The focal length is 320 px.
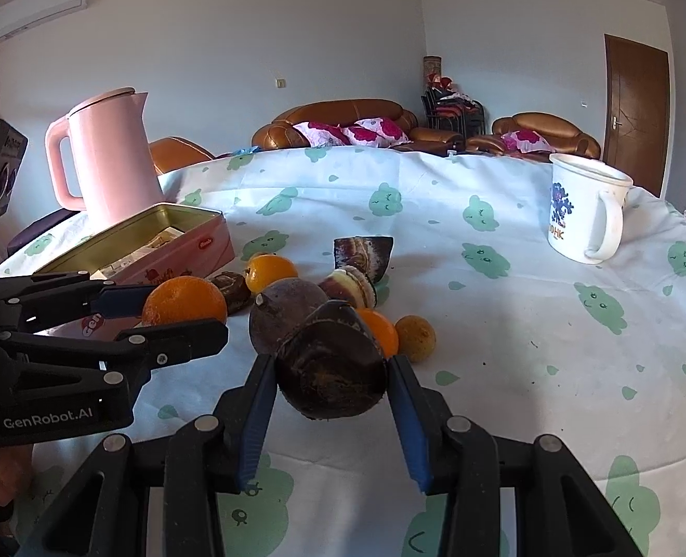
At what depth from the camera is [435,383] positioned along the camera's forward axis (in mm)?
166

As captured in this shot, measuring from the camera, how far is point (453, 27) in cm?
317.9

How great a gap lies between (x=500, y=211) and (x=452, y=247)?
0.122 m

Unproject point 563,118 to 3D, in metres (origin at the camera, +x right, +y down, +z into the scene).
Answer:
(2.682, -1.921, 2.806)

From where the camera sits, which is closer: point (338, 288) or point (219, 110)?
point (338, 288)

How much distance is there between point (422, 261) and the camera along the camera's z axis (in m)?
0.275

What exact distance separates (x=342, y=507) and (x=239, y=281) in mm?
174

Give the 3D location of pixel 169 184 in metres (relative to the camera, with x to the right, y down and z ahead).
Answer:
(-0.320, -0.177, 0.512)

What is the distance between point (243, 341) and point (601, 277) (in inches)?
12.73

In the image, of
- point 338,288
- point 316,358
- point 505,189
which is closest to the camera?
point 316,358

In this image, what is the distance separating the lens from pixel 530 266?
0.260m

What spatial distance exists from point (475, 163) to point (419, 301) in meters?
0.267

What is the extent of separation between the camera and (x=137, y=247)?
345 mm

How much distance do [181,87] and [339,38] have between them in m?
1.827

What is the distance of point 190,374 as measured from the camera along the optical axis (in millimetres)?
178

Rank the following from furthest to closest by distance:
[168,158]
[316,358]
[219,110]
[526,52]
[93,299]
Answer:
1. [526,52]
2. [219,110]
3. [168,158]
4. [93,299]
5. [316,358]

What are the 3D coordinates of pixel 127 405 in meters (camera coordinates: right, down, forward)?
(-0.069, 0.041, 0.080)

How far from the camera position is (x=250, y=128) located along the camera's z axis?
8.464 ft

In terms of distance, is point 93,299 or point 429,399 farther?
point 93,299

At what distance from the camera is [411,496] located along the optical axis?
112mm

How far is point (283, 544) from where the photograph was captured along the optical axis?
0.095 metres

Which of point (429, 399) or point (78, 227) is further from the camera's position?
point (78, 227)

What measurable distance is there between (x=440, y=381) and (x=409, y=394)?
88mm
